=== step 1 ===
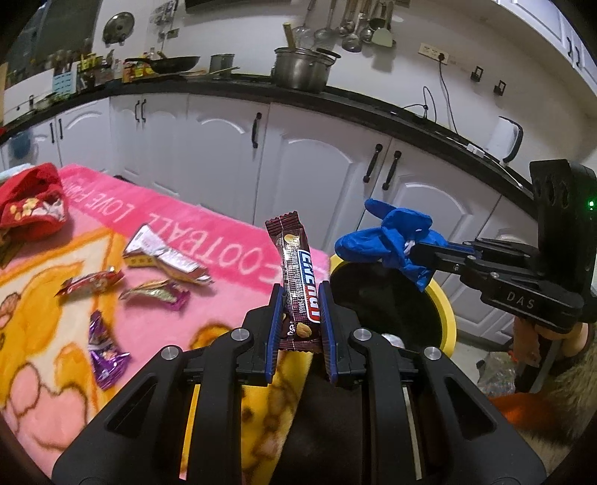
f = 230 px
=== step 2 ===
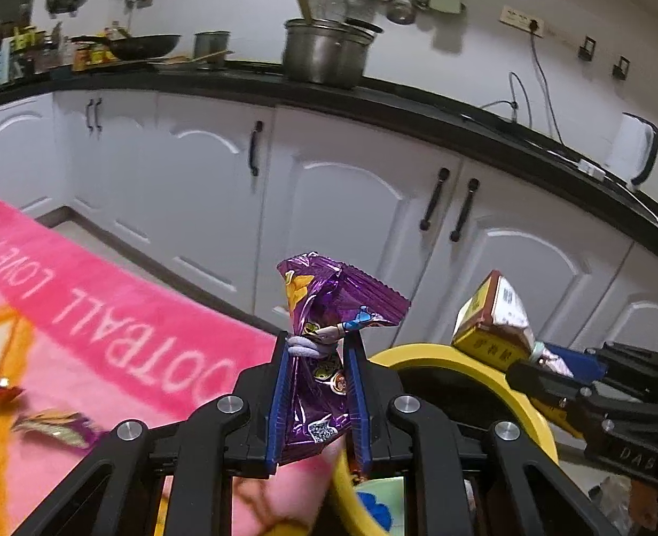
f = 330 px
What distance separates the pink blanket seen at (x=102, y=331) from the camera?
241 mm
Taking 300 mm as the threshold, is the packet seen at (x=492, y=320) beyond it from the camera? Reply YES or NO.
NO
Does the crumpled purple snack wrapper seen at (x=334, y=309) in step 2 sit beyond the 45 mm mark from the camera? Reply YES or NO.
YES
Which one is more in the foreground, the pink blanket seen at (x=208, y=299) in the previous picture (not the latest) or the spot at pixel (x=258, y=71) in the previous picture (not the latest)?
the pink blanket seen at (x=208, y=299) in the previous picture (not the latest)
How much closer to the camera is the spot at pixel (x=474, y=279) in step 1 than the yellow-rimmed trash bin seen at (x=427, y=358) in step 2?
249 mm
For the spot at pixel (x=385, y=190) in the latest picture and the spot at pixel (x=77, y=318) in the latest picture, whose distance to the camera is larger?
the spot at pixel (x=385, y=190) in the latest picture
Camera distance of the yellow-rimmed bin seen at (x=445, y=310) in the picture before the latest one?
350 mm
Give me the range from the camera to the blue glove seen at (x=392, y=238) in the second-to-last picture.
156 mm
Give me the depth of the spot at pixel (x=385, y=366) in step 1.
61 mm
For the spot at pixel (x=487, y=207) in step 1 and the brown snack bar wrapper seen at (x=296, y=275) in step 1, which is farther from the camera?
the spot at pixel (x=487, y=207) in step 1
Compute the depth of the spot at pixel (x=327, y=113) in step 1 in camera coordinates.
599 mm
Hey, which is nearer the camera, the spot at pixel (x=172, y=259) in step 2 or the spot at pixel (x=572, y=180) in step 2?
the spot at pixel (x=572, y=180) in step 2
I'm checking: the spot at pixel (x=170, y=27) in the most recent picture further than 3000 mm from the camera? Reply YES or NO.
NO
